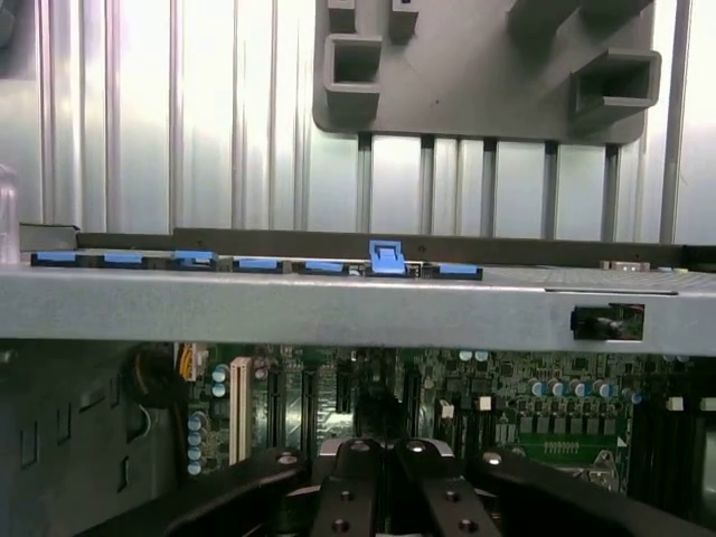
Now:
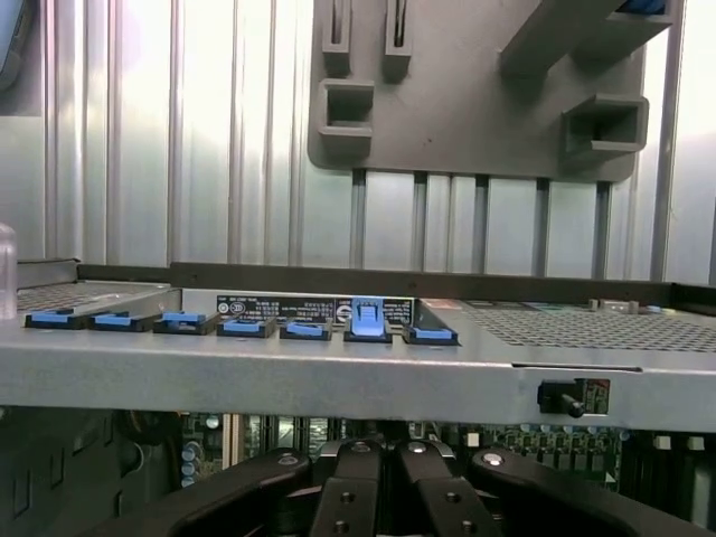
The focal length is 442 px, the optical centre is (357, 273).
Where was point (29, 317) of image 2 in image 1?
[35, 255]
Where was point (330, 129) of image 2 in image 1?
[337, 86]
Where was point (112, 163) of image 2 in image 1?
[111, 129]
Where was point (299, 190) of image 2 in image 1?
[304, 155]
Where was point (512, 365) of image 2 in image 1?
[545, 290]
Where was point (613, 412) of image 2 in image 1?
[648, 338]
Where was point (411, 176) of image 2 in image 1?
[418, 140]
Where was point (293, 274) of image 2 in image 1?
[300, 239]
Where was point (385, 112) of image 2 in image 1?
[392, 72]
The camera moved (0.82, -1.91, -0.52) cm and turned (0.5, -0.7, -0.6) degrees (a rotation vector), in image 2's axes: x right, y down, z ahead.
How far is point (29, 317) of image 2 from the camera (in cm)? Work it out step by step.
Same point in image 1: (35, 255)
Lens distortion: small
With the camera's turn undone = (35, 255) rotated by (-0.5, 0.7, 0.6) degrees = (43, 256)
Parallax in y = 256 - 317 = -61 px
Pixels from centre = 256 - 273 = -17 px
Depth = (focal length · move down - pixels from centre · move ahead) / parallax = (442 · (-1.91) - (-17) · (-0.52)) / (-61) = (-844.22 - 8.84) / (-61) = -853.06 / (-61) = 14.0 cm
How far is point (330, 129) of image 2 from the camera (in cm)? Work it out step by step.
Same point in image 1: (337, 86)
Lens distortion: small
With the camera's turn undone = (337, 86) rotated by (-0.5, 0.7, 0.6) degrees = (344, 90)
Parallax in y = 90 - 129 = -39 px
Pixels from centre = 90 - 273 = -183 px
Depth = (focal length · move down - pixels from centre · move ahead) / parallax = (442 · (-1.91) - (-183) · (-0.52)) / (-39) = (-844.22 - 95.16) / (-39) = -939.38 / (-39) = 24.1 cm
